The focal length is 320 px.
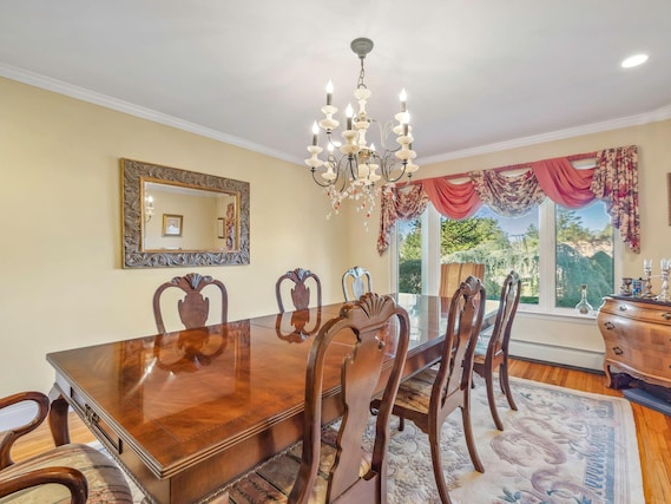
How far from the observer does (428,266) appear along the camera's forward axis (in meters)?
4.27

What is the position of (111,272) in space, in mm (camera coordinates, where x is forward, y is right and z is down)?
(2778, -1867, 167)

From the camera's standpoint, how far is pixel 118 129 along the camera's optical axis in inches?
111

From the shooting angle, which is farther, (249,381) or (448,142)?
(448,142)

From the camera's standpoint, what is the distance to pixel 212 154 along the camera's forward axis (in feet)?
11.3

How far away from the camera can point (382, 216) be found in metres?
4.45

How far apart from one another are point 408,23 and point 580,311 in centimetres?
317

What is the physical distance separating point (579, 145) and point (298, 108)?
284cm

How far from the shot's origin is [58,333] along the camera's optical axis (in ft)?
8.29

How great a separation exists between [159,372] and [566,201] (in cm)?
367

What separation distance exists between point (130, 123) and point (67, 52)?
78 centimetres

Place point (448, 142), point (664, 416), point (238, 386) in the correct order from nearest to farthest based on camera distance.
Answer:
point (238, 386) → point (664, 416) → point (448, 142)

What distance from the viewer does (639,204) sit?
2.83m

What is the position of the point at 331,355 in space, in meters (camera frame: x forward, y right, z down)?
(1.36, -0.01, 0.44)

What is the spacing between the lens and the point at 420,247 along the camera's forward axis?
4364 millimetres

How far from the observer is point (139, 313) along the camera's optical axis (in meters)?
2.93

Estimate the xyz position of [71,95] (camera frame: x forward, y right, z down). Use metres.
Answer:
(2.57, -2.02, -1.21)

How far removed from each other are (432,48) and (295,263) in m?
2.96

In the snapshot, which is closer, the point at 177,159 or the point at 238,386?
the point at 238,386

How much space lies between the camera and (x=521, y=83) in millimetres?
2311

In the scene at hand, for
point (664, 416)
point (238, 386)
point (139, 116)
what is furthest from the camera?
point (139, 116)

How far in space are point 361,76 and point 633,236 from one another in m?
2.86

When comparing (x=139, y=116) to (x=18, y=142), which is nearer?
(x=18, y=142)
